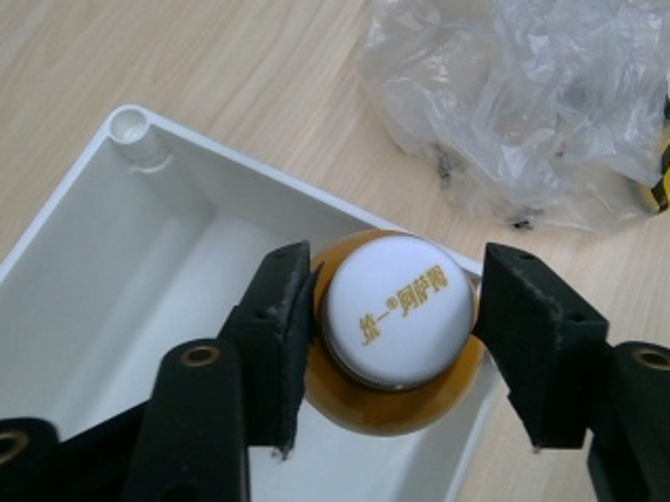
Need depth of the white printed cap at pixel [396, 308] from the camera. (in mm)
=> About 87 mm
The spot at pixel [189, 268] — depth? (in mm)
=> About 265 mm
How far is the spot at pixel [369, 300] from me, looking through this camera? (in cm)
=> About 8.7 cm
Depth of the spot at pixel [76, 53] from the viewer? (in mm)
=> About 307 mm
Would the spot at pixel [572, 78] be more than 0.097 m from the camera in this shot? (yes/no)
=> Yes
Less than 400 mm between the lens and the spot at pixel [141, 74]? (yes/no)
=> Yes
